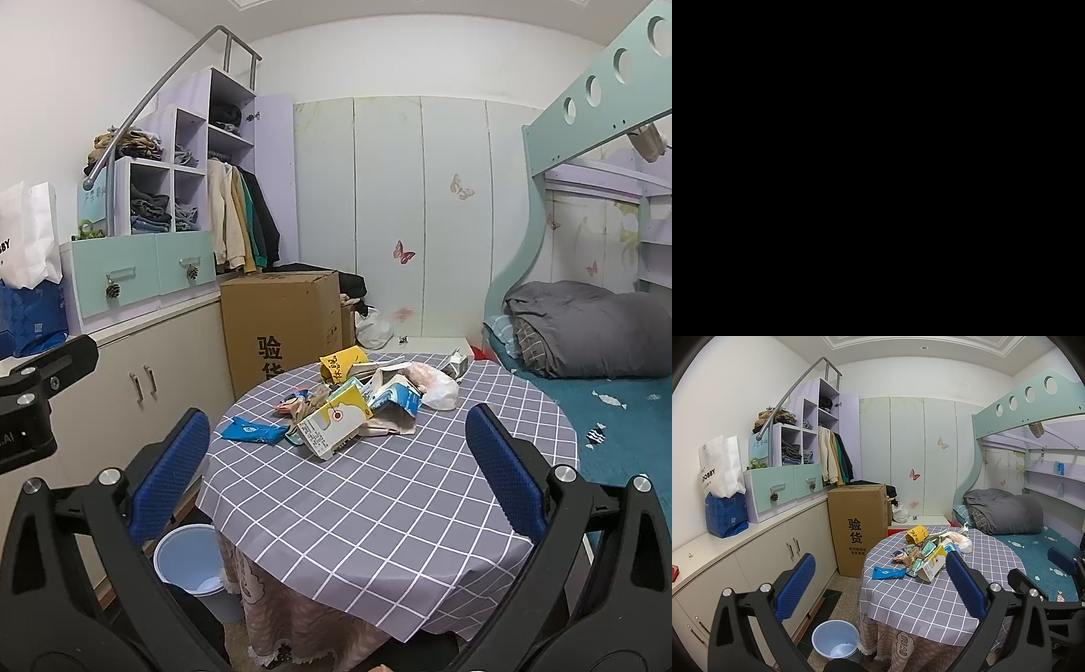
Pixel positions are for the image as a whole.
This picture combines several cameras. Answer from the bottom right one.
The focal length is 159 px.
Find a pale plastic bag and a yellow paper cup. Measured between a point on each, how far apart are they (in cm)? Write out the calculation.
Pale plastic bag: pixel (962, 541), depth ≈ 52.1 cm
Yellow paper cup: pixel (916, 533), depth ≈ 58.9 cm
Difference across the image ≈ 16.8 cm
Depth difference = 58.9 − 52.1 = 6.8 cm
Total distance = √(difference across the image² + depth difference²) = √(16.8² + 6.8²) = 18.1 cm
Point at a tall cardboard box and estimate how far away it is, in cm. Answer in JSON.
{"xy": [859, 527], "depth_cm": 127.2}
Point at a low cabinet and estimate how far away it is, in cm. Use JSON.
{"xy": [749, 556], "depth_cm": 50.4}
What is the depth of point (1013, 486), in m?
1.57
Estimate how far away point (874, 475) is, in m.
1.86
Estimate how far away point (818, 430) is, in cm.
125.2
